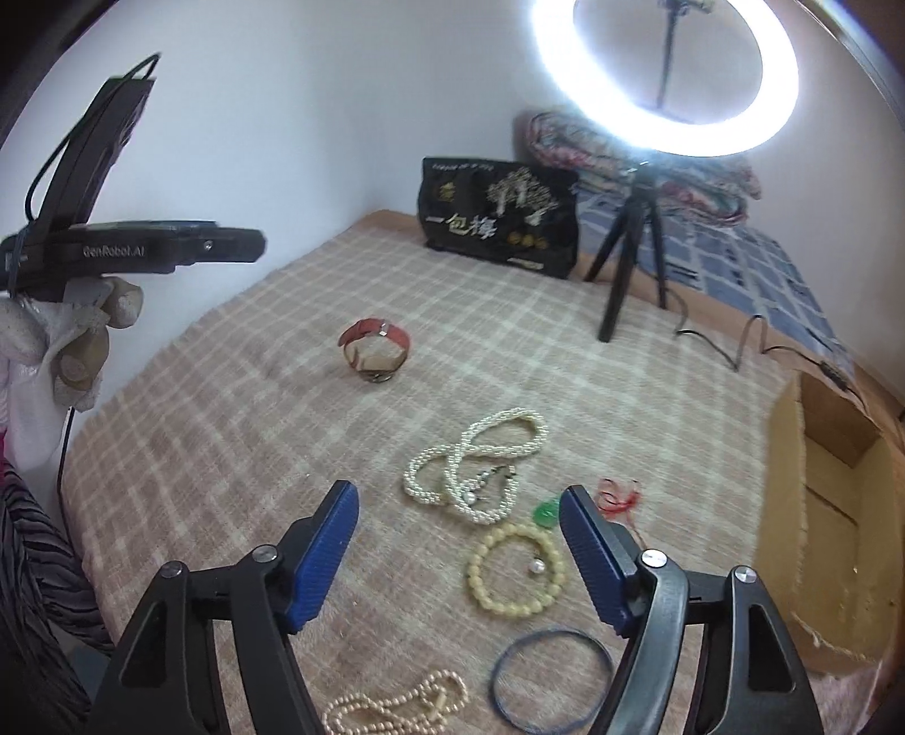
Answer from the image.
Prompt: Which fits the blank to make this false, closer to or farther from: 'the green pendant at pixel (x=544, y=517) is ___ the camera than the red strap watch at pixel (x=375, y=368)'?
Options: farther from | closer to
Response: farther from

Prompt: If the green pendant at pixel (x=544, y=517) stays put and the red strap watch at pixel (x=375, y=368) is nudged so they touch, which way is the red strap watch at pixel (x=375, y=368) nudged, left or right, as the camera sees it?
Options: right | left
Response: right

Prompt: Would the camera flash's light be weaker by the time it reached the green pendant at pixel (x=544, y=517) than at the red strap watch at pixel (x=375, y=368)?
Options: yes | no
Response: no

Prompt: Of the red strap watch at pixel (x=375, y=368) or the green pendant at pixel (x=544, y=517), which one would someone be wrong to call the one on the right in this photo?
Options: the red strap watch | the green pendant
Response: the red strap watch

